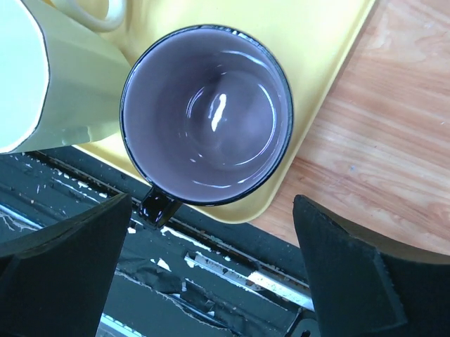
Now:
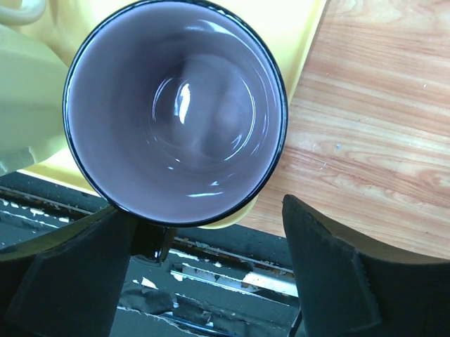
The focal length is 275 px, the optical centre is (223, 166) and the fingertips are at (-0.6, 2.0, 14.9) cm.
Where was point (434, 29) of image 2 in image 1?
out of view
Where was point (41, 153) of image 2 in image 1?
[96, 133]
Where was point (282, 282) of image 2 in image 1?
[284, 286]
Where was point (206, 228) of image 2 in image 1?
[220, 221]
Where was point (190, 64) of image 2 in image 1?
[226, 78]
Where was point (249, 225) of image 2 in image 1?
[261, 227]
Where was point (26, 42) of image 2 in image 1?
[103, 44]
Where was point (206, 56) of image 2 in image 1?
[240, 73]
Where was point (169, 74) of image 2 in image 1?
[207, 84]
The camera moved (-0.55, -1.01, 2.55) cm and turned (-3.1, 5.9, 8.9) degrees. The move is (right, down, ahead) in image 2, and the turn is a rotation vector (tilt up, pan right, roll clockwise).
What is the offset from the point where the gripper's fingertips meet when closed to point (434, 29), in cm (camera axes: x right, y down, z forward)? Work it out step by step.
Match in image 1: out of view, so can't triangulate
Depth ≈ 17.1 cm
Right of the camera ≈ 13.3 cm
Down from the camera ≈ -8.7 cm
From the fingertips = (right, down, depth) − fingertips = (13.3, -8.7, 17.1) − (-0.6, 2.0, 14.9) = (13.9, -10.7, 2.2) cm
Between the fingers? no
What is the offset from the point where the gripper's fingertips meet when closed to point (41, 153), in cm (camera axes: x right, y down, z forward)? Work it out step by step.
Match in image 1: (96, 133)
Lens distortion: small, but there's too little parallax to triangulate reliably
Depth ≈ 15.2 cm
Right of the camera = (x − centre x) × depth ÷ focal length = (41 − 223) × 15.2 ÷ 275 = -10.1 cm
Down from the camera = (y − centre y) × depth ÷ focal length = (153 − 166) × 15.2 ÷ 275 = -0.7 cm
From the fingertips = (right, down, depth) − fingertips = (-10.1, -0.7, 15.2) − (-0.6, 2.0, 14.9) = (-9.5, -2.7, 0.3) cm
Between the fingers? no
